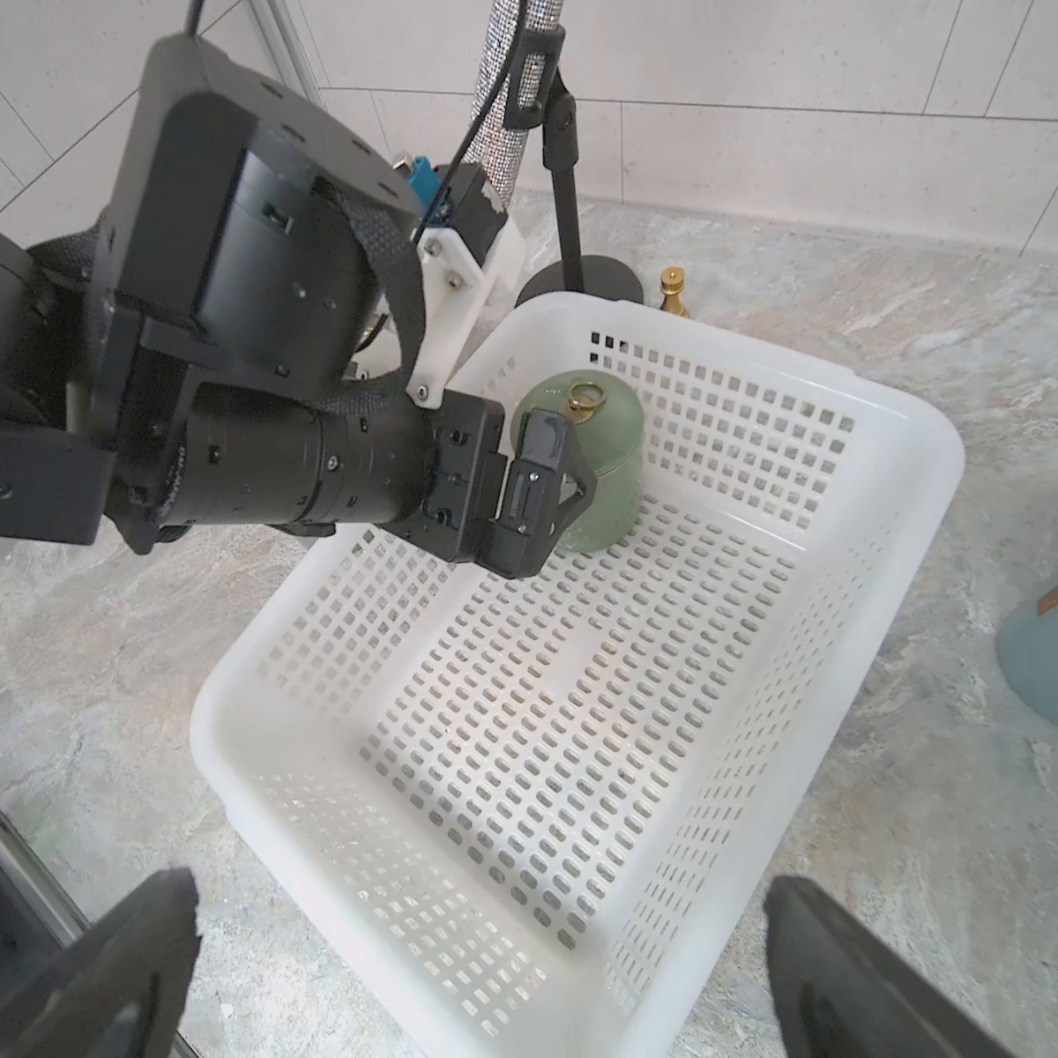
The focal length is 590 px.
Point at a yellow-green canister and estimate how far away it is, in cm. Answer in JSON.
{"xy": [587, 394], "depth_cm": 35.6}
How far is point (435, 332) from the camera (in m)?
0.24
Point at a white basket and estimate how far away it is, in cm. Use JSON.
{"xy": [511, 769], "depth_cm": 36.6}
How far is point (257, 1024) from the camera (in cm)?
34.3
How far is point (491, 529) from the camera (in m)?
0.26
